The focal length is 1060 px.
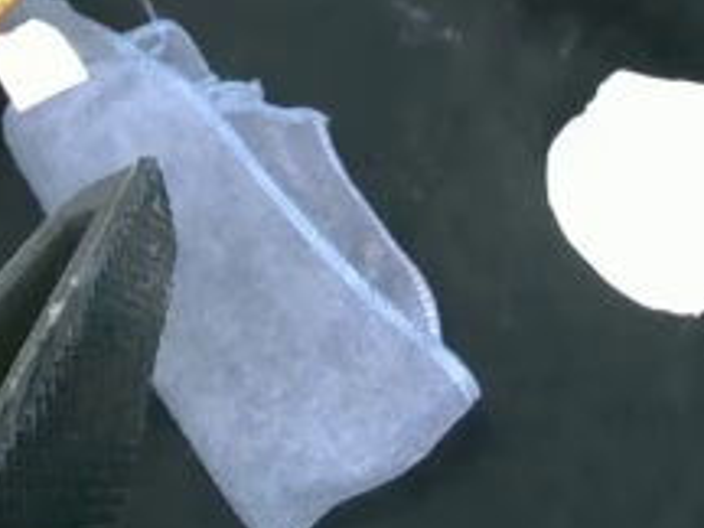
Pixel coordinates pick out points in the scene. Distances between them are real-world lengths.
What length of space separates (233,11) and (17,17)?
0.296 feet

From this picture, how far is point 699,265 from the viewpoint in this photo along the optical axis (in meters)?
0.43

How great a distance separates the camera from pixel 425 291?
376 mm

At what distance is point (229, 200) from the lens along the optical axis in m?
0.37

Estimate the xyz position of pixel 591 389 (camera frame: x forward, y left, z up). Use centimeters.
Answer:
(40.2, -9.3, -4.8)

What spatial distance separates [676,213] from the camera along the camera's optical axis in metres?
0.43

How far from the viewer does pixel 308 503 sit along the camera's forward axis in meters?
0.33

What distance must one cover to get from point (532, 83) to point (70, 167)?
21.3 cm

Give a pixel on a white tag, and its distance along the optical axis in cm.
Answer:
(37, 63), 36.6 cm

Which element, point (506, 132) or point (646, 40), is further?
point (646, 40)

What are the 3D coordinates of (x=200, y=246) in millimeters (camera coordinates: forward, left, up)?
(359, 49, 6)

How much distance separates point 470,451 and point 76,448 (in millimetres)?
288

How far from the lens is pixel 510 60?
47.3 cm

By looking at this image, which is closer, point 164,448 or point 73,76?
point 164,448

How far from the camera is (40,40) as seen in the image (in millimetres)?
369

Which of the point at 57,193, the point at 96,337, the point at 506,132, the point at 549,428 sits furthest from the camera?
the point at 506,132

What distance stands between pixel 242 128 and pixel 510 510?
16.8 centimetres

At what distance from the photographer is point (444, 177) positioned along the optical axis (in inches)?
16.89
